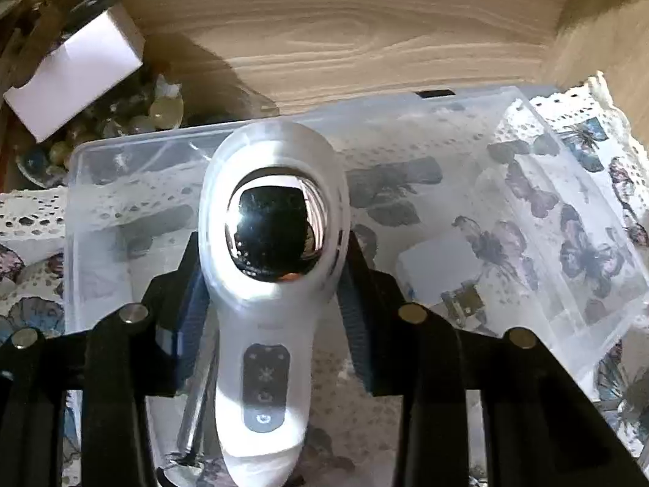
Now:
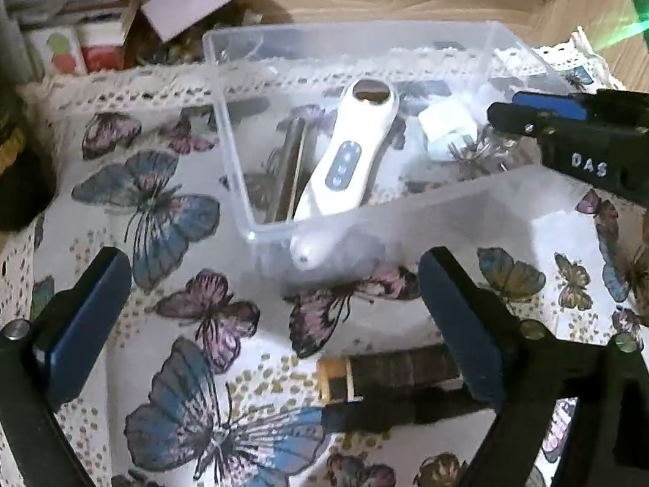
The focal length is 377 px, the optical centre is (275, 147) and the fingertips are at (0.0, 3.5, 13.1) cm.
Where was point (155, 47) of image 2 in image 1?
[34, 145]
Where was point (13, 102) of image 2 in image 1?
out of view
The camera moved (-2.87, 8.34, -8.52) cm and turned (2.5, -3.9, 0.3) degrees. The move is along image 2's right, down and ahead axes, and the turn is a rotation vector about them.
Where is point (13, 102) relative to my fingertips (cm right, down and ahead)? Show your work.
In image 1: out of view, so can't triangulate
Depth by eye ≈ 19.1 cm
Right of the camera ≈ -16.3 cm
Down from the camera ≈ -2.8 cm
Offset = (right, down, depth) - fingertips = (-16.3, -2.8, 19.1) - (0.0, 3.5, 13.1) = (-16.3, -6.3, 6.0) cm
Between the fingers? no
